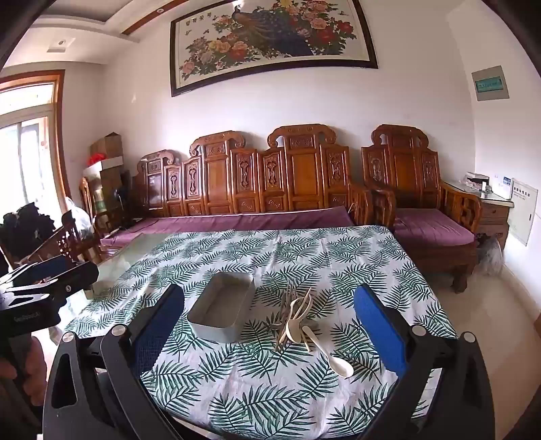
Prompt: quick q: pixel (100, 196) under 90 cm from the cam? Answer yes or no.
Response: no

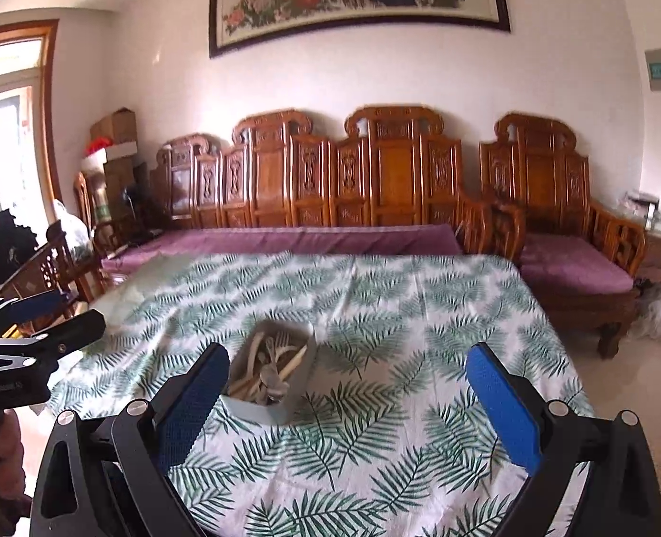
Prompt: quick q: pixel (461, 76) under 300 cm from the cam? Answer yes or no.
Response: yes

